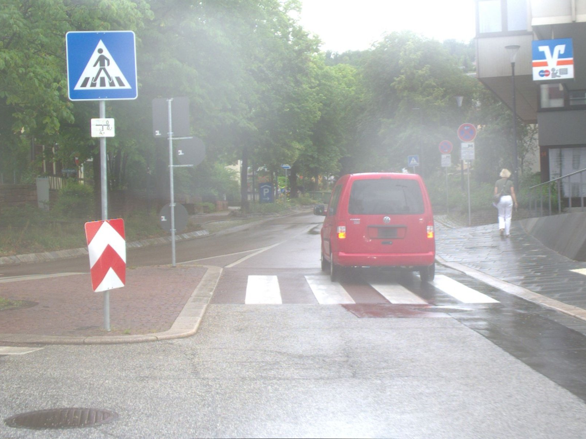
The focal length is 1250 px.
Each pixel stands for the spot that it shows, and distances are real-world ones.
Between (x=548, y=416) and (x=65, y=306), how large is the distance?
9176 mm

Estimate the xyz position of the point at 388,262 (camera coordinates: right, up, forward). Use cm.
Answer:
(151, -68, 1992)

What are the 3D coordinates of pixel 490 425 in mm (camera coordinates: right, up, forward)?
(1324, -1372, 8429)

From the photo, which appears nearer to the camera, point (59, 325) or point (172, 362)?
point (172, 362)

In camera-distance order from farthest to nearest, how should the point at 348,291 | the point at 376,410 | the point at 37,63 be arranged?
the point at 348,291 > the point at 37,63 > the point at 376,410

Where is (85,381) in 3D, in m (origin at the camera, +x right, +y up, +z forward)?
(-1.72, -1.33, 10.40)

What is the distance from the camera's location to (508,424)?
850cm

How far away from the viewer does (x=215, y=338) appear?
533 inches

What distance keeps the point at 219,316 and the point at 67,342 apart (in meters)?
2.86

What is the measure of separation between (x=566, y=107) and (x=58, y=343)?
140 ft

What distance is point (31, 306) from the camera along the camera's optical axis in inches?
649

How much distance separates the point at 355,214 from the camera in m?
20.0

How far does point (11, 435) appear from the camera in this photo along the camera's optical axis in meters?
8.16

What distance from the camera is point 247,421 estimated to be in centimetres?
858

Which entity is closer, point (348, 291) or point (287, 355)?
point (287, 355)

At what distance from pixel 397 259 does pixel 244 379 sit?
9.67 m

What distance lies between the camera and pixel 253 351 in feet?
41.1

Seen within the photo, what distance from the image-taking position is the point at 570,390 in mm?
9956

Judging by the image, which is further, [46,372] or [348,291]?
[348,291]

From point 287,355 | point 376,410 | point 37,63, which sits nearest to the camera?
point 376,410

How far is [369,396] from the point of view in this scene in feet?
31.6

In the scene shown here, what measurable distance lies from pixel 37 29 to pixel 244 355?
18.4ft

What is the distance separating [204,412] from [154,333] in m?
4.59
